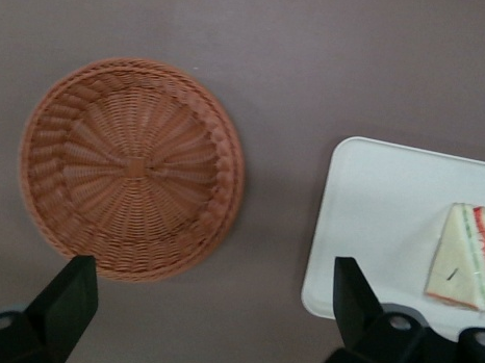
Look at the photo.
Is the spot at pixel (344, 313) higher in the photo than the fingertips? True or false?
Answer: False.
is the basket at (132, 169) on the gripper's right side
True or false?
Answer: false
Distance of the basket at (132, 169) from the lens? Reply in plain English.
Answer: Along the camera's viewing axis, the basket at (132, 169) is 55.7 centimeters out.
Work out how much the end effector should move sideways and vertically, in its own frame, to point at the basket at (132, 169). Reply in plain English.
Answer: In the gripper frame, pointing the fingers straight at the basket at (132, 169) calls for a shift of 14.5 centimeters to the left and 6.3 centimeters down.
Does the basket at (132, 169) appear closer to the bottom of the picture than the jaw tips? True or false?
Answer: False.
